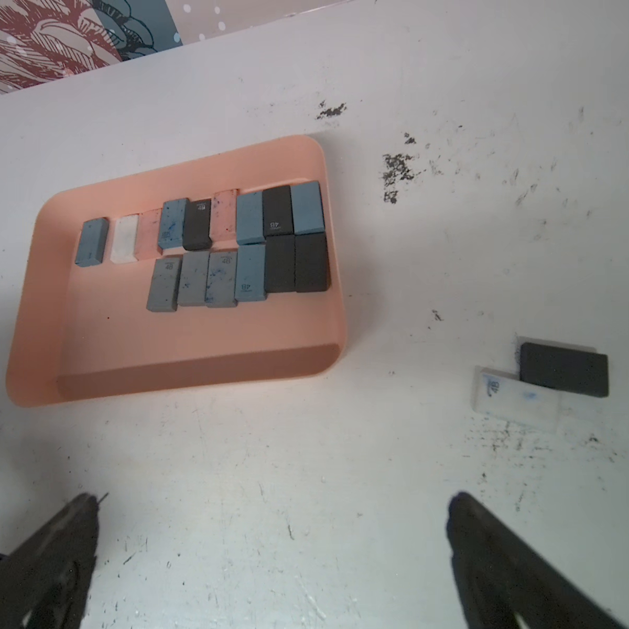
Q1. Suppose both were swapped for identical balls at the same spots. Which ball would appear larger, the pink eraser at (x=148, y=252) or the black eraser at (x=556, y=368)?
A1. the black eraser

Q2. Between the pink eraser at (x=148, y=252) and the black eraser at (x=556, y=368), which would min() with key set to pixel x return, the pink eraser at (x=148, y=252) or the black eraser at (x=556, y=368)?
A2. the pink eraser

Q3. Would the pink eraser at (x=148, y=252) have a smaller row number than the white eraser at (x=511, y=400) in an image array where row 0 is the top?
A3. yes

Q4. In image pixel coordinates, with x growing rightward, does the black eraser at (x=556, y=368) have a smaller x value than the pink eraser at (x=148, y=252)?
A4. no

Q5. Which direction should the white eraser at (x=511, y=400) be pushed, toward the camera or away from the camera, so it ends up the same distance from the lens as the pink eraser at (x=148, y=252)?
A5. away from the camera

